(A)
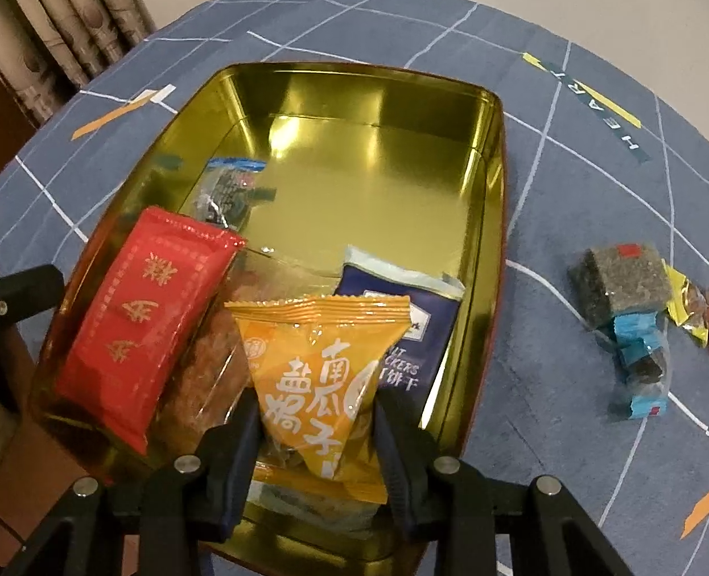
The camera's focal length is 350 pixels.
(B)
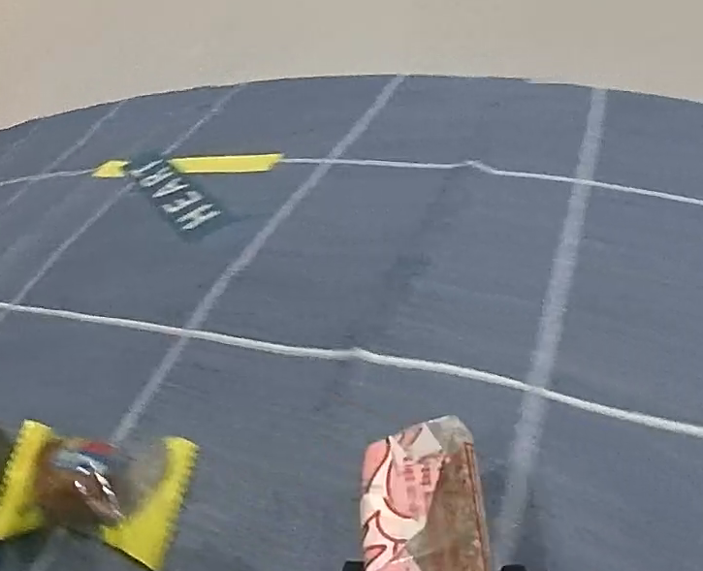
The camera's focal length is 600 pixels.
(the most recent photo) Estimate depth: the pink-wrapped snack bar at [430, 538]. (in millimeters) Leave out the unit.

98

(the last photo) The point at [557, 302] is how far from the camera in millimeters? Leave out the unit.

186

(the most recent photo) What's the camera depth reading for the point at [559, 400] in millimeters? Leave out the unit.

154

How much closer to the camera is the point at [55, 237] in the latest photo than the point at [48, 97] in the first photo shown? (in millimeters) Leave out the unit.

236

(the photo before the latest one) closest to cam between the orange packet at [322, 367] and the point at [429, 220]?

orange packet at [322, 367]

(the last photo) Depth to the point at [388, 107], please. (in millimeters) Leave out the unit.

340

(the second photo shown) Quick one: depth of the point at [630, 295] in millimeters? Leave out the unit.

183

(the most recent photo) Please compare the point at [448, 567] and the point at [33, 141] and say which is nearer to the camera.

point at [448, 567]

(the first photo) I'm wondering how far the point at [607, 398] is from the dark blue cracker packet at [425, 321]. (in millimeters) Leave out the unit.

110

